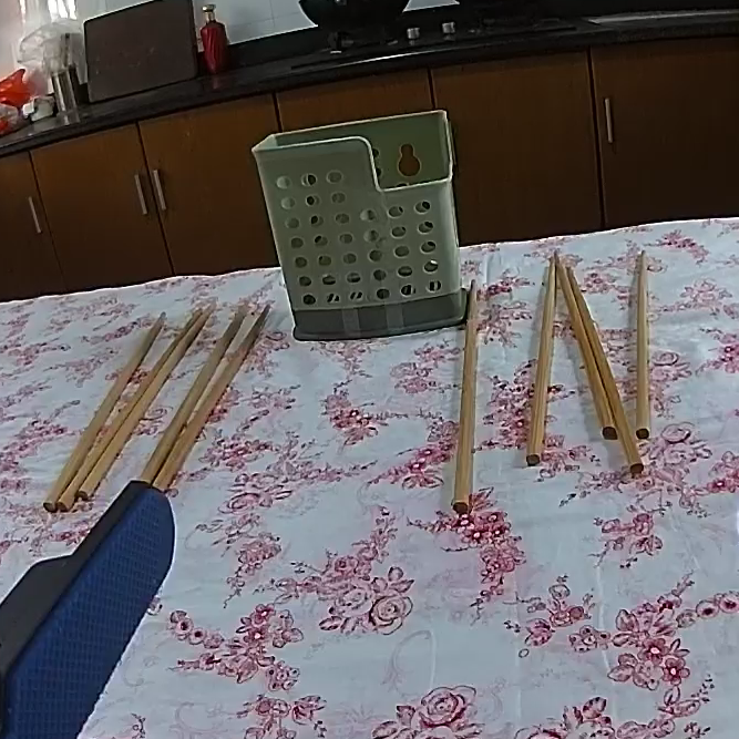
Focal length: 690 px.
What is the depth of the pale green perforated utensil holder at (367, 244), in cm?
48.3
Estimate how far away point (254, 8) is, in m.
2.02
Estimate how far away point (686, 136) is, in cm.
160.5
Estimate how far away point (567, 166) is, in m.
1.64
